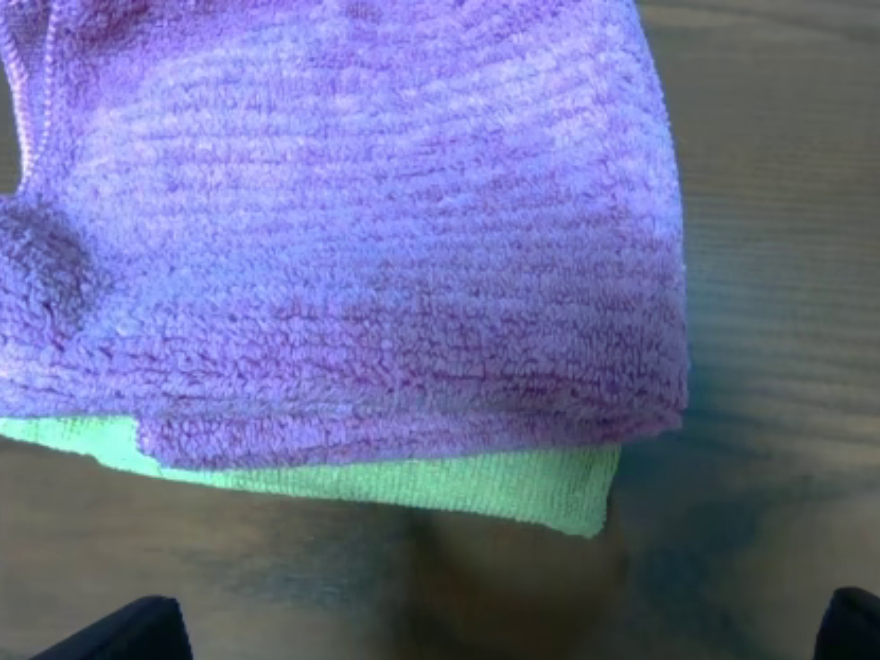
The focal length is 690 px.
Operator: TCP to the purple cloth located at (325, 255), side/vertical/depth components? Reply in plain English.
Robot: 0.035 m to the left, 0.031 m up and 0.077 m forward.
